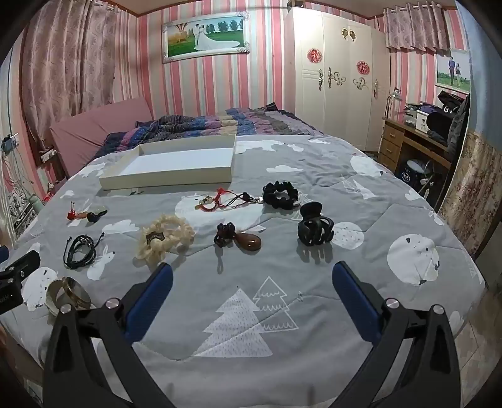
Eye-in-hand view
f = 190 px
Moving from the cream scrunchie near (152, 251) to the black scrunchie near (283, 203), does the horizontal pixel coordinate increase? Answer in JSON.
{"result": "yes"}
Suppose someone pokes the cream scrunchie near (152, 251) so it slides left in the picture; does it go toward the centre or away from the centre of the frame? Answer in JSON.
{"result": "away from the centre"}
